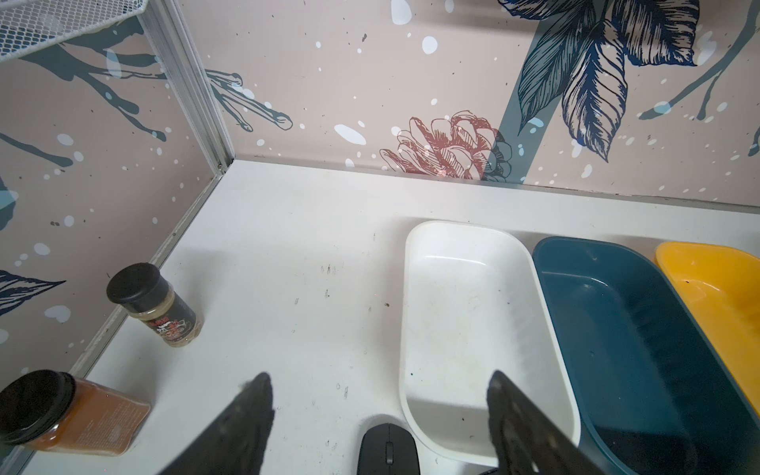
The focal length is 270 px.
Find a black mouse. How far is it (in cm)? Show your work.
Pixel: (389, 447)
Endpoints: (360, 449), (416, 449)
Span in pixels = 416 - 360 = 56 px
Physical span ≈ 5.3 cm
Depth = focal length × physical span / span in pixels = 270 × 5.3 / 56 = 25.6 cm
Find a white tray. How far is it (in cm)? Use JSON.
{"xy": [476, 327], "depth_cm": 34.6}
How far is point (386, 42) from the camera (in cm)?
41.8
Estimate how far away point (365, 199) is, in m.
0.487
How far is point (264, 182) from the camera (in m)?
0.498
